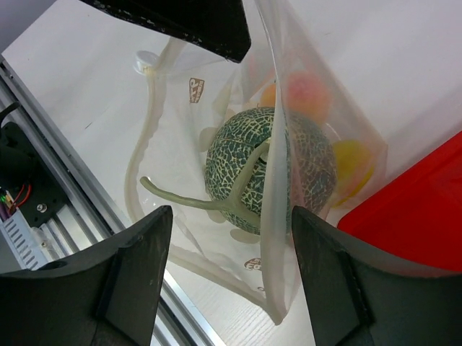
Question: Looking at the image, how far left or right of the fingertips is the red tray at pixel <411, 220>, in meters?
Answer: 0.207 m right

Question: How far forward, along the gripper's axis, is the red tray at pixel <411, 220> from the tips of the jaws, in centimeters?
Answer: 8.7 cm

